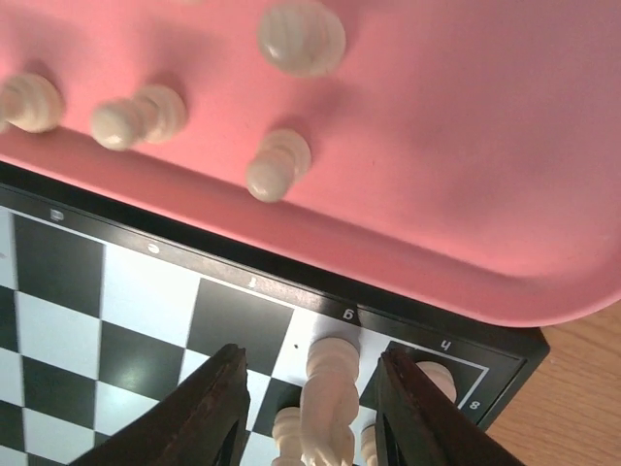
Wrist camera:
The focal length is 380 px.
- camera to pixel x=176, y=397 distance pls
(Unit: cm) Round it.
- Approximately 6 centimetres.
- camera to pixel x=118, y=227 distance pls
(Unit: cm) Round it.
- Approximately 12 centimetres.
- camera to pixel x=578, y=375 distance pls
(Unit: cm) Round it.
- Approximately 14 centimetres.
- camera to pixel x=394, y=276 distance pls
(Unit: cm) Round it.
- Approximately 11 centimetres.
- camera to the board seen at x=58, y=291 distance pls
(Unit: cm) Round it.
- Approximately 13 centimetres.
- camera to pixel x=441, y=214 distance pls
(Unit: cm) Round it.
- Approximately 11 centimetres.
